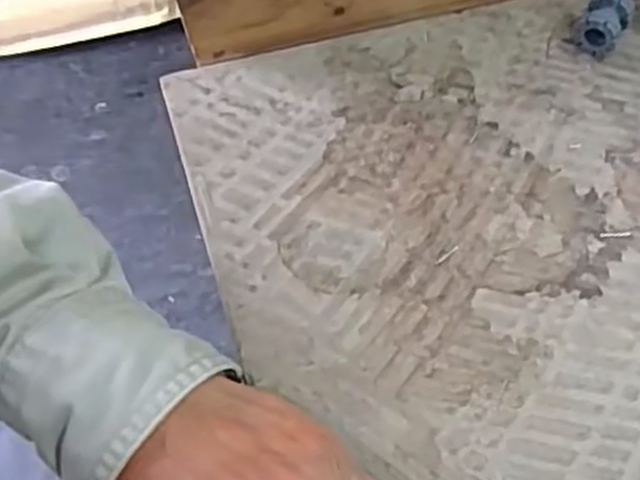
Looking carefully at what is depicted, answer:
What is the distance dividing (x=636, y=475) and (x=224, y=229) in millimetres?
199

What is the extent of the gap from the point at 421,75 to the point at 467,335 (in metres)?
0.15

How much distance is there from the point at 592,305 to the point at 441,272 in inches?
2.61

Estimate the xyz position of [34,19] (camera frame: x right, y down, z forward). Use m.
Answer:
(-0.466, -0.363, 1.369)

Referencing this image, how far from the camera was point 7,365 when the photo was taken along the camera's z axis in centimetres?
27.7

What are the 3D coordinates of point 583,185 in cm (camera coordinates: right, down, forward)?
(12.4, -2.6, 36.2)

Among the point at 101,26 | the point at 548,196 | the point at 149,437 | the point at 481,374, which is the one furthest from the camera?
the point at 101,26

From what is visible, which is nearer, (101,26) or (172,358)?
(172,358)

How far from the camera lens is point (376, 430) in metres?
0.30

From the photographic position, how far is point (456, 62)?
1.323 feet

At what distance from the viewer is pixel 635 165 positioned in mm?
367

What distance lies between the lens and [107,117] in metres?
1.36

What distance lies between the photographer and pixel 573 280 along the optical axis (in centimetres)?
33.4

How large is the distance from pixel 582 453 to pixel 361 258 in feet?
0.40

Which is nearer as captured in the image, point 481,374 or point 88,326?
point 88,326

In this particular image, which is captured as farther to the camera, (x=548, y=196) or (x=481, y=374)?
(x=548, y=196)

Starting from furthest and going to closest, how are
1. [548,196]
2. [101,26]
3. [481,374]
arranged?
[101,26], [548,196], [481,374]

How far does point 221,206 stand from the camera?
359 millimetres

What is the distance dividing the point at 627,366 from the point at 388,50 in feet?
0.65

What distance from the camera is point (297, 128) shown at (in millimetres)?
382

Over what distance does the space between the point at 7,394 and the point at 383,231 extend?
6.42 inches

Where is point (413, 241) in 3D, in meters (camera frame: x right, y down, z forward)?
(0.043, 0.001, 0.347)

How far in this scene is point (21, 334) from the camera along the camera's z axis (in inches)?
10.90
